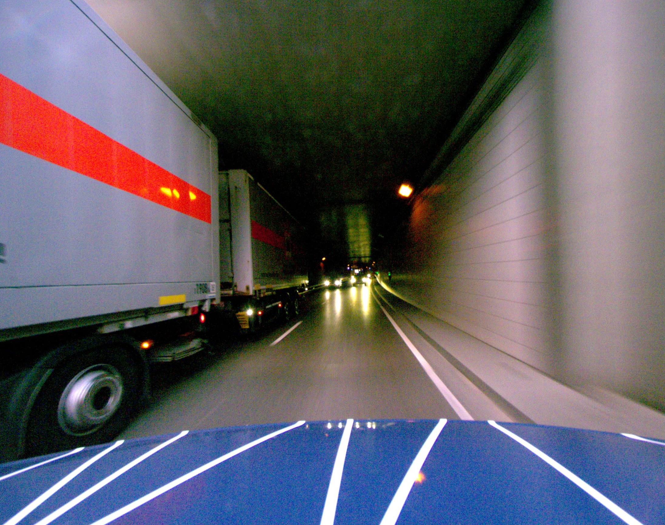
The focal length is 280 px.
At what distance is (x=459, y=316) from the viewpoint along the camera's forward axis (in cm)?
617

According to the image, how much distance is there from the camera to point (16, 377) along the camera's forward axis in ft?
7.09

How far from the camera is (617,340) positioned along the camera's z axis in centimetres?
227

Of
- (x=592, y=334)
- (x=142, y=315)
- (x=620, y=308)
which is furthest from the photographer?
(x=142, y=315)

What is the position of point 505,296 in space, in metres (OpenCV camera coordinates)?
(2.72, 0.54, 4.11)

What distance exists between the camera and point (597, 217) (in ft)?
8.00

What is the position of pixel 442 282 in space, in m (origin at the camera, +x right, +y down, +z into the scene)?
(3.00, 0.56, 7.26)

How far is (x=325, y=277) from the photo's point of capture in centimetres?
4584

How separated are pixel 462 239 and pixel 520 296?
2.20 meters

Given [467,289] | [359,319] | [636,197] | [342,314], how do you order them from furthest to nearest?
[342,314] → [359,319] → [467,289] → [636,197]

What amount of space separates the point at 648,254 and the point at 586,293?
698mm

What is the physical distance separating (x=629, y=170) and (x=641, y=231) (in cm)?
52

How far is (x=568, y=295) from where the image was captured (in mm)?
2823

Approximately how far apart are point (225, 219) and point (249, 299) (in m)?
1.82

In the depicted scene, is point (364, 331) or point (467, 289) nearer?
point (467, 289)

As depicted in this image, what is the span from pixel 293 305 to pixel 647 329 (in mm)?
9590

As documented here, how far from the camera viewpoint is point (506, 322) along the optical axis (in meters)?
4.10

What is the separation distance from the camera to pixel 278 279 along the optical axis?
8489mm

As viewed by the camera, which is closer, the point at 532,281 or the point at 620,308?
the point at 620,308

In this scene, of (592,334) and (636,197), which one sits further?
(592,334)

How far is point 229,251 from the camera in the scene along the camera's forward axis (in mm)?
6195

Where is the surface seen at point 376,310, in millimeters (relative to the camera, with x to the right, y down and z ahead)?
(1983, 2152, 12033)

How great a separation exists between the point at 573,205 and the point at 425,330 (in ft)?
15.2
